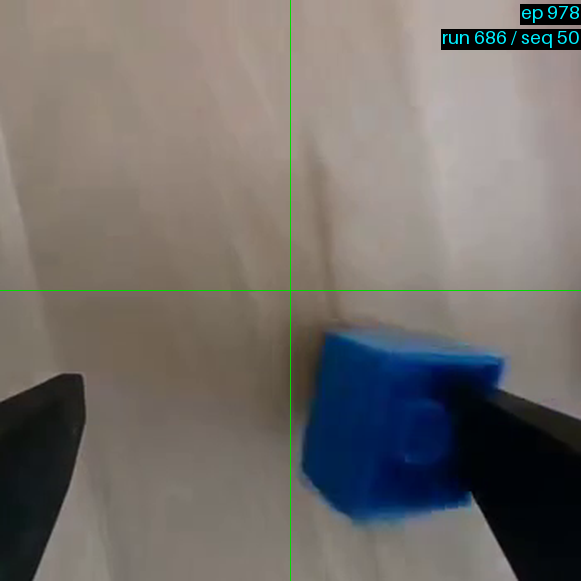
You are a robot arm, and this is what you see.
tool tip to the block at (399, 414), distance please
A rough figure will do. 24 mm
